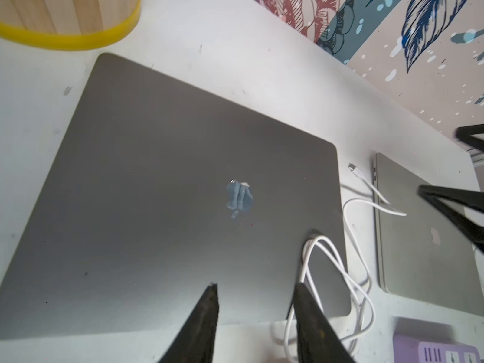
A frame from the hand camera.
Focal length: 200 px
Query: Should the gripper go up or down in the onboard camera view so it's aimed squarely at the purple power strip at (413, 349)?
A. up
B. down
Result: B
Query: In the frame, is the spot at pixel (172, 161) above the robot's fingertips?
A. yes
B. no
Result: A
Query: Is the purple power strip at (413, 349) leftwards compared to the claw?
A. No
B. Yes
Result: A
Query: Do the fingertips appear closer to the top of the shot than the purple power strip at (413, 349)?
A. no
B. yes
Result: B
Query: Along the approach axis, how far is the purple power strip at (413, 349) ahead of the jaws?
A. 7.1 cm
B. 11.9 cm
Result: A
